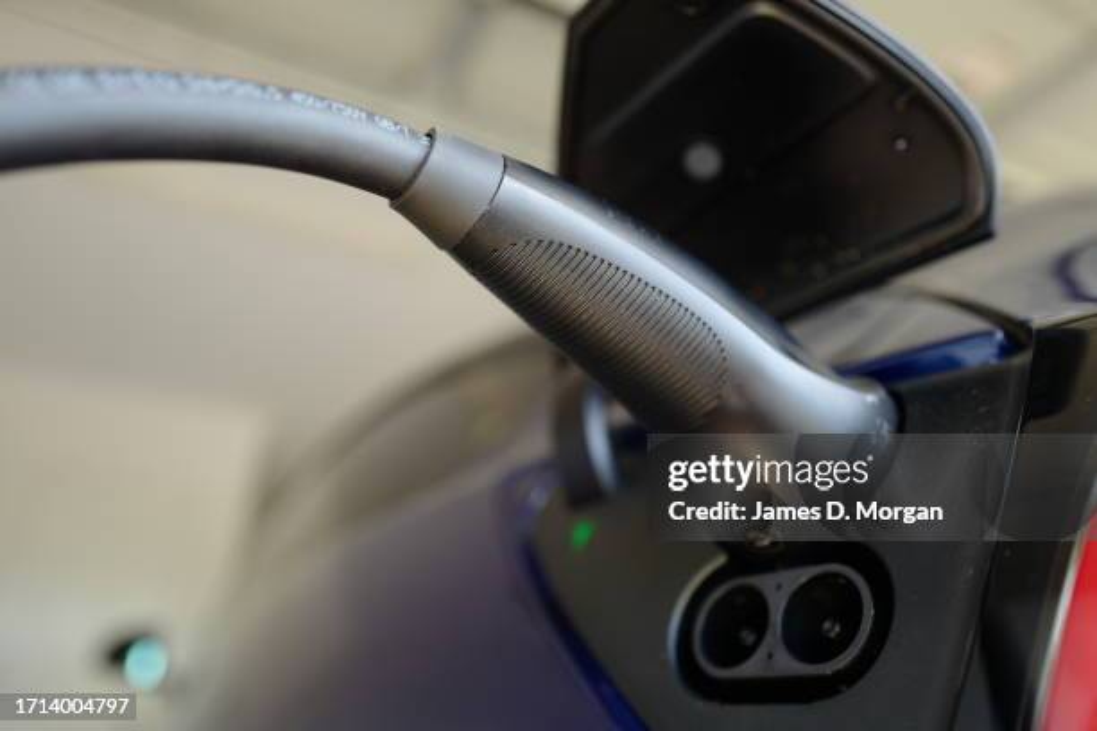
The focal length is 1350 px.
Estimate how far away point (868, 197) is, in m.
0.463
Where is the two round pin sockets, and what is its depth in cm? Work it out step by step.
Pixel: (777, 631)
Edge pixels: (673, 645), (886, 619)
Size in the image = sqrt((886 - 673)^2 + (645 - 619)^2) = 215 px
Physical size: about 6.1 cm
Depth = focal length * physical size / size in the image = 1350 * 6.1 / 215 = 38.3 cm
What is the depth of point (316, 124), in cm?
30.9
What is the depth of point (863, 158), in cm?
45.4
